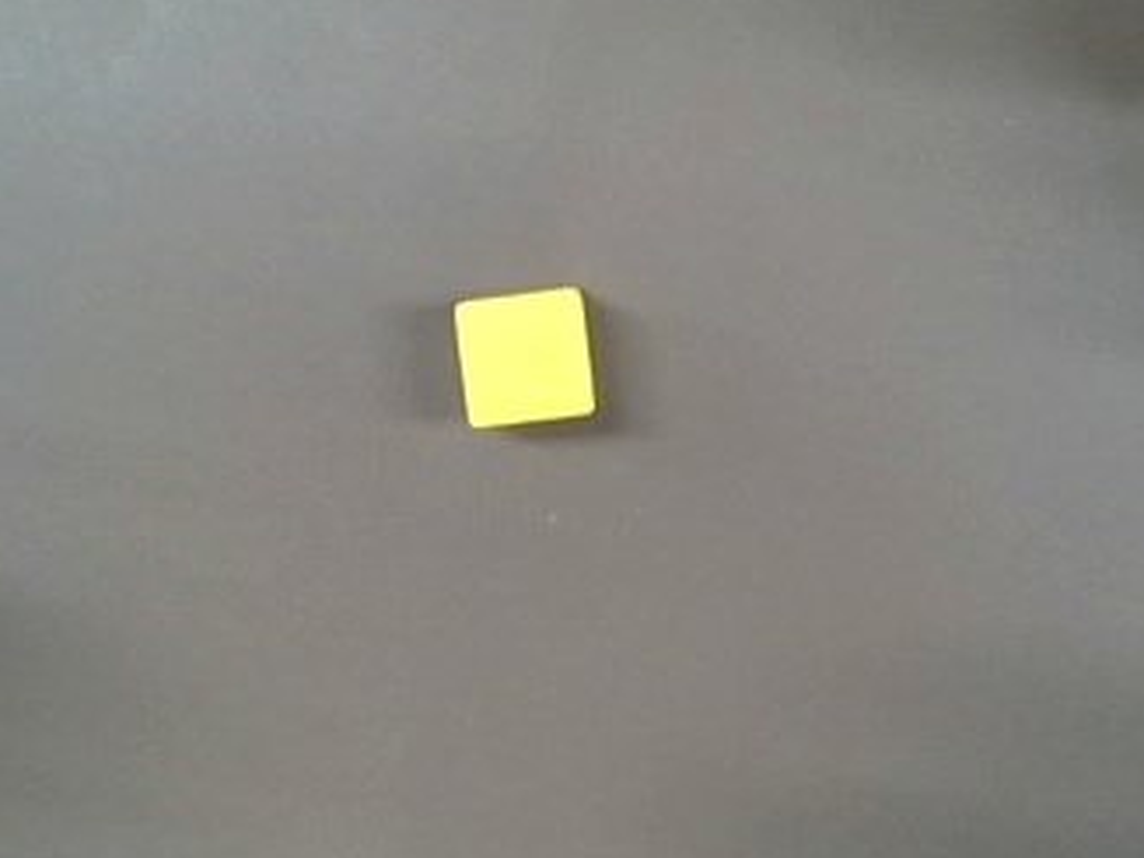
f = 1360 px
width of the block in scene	53 millimetres
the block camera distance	533 millimetres
